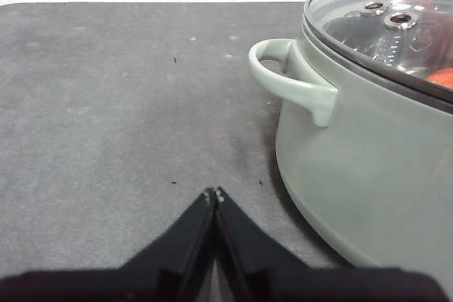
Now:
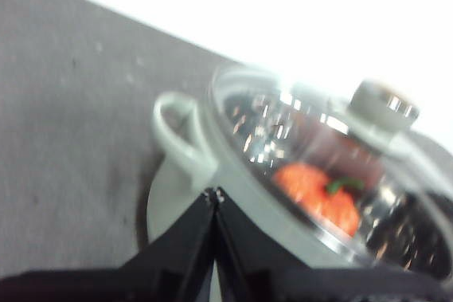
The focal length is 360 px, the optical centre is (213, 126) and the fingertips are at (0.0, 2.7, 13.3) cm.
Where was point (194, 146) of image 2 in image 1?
[305, 79]
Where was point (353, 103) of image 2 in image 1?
out of view
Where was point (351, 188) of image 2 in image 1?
out of view
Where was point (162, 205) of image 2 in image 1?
[291, 156]
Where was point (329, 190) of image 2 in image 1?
out of view
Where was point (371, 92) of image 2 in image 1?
out of view
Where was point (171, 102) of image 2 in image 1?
[266, 45]
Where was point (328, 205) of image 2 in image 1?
out of view
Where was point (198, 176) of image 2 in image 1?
[318, 105]
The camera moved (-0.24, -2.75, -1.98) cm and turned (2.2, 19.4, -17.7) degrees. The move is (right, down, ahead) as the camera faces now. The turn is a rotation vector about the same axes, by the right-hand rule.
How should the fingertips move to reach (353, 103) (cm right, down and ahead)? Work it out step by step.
Same point in image 1: out of view, so can't triangulate
Estimated depth ≈ 26.4 cm
Right of the camera = (x − centre x) × depth ÷ focal length = (353 − 213) × 26.4 ÷ 360 = 10.3 cm
Down from the camera = (y − centre y) × depth ÷ focal length = (103 − 126) × 26.4 ÷ 360 = -1.7 cm
Offset = (right, down, depth) − fingertips = (10.3, -1.7, 26.4) − (0.0, 2.7, 13.3) = (10.3, -4.4, 13.1) cm
Would the fingertips close on that exact spot? no
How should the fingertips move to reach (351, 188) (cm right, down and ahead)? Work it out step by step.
Same point in image 1: out of view, so can't triangulate
Estimated depth ≈ 33.0 cm
Right of the camera ≈ 12.5 cm
Down from the camera ≈ 5.6 cm
Offset = (right, down, depth) − fingertips = (12.5, 5.6, 33.0) − (0.0, 2.7, 13.3) = (12.5, 2.9, 19.7) cm
Would the fingertips close on that exact spot? no
